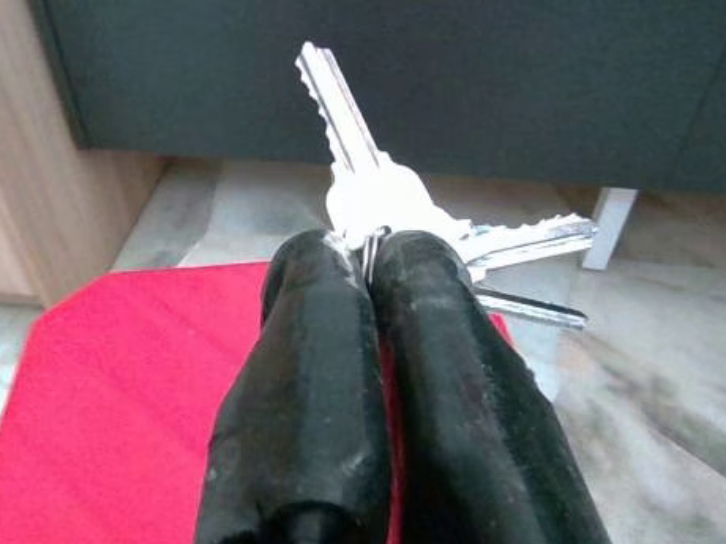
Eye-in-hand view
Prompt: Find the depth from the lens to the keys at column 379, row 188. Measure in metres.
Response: approximately 0.115 metres

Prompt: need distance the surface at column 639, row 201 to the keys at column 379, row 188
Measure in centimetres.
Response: approximately 113.5 centimetres

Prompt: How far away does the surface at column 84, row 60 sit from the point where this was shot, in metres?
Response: approximately 0.748 metres

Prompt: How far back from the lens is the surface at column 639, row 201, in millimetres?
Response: approximately 1137 millimetres

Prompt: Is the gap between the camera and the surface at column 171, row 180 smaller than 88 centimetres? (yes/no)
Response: no

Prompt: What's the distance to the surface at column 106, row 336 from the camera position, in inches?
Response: approximately 12.6 inches

